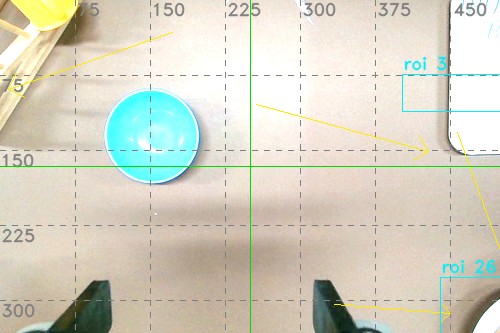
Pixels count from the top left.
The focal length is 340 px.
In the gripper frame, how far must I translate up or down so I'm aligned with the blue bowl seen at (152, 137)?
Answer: A correction of 63 millimetres up.
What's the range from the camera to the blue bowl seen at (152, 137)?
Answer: 532 millimetres, roughly.
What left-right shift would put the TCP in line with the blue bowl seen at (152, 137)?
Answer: About 118 millimetres to the left, I think.
